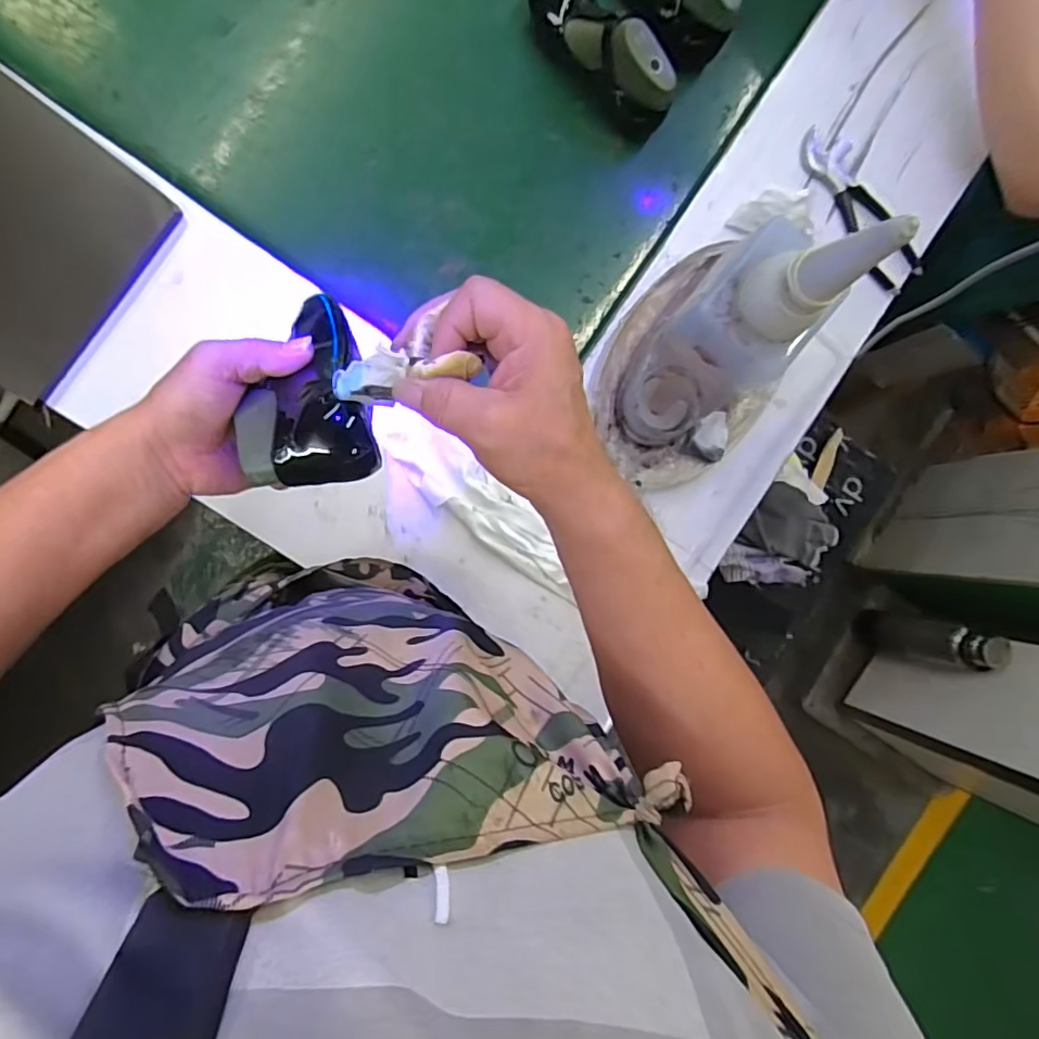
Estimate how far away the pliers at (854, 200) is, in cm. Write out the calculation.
Edge pixels: (807, 132), (901, 286)
Real size across the line of sight ≈ 19.5 cm
Apparent size = √((901 − 807)² + (286 − 132)²) = 180 px
Focal length ≈ 610 px
Depth = focal length × real size ÷ apparent size = 610 × 19.5 ÷ 180 = 66.1 cm
